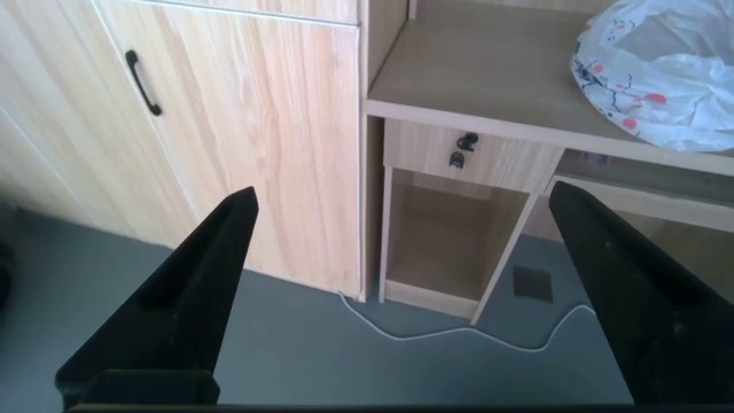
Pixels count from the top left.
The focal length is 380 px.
Comparing the cabinet at (264, 126) with the surface at (544, 365), the nearer to the camera is the cabinet at (264, 126).
The surface at (301, 318) appears at a camera distance of 1091 millimeters.
In the depth comparison of the surface at (672, 204) and the surface at (310, 269), the closer one is the surface at (672, 204).
The image puts the surface at (39, 387) at a depth of 988 millimeters.
The z-distance from the camera to the surface at (500, 304) is 1113 millimeters.
The straight-line distance between the surface at (672, 204) and the cabinet at (264, 126) is 708 millimeters.
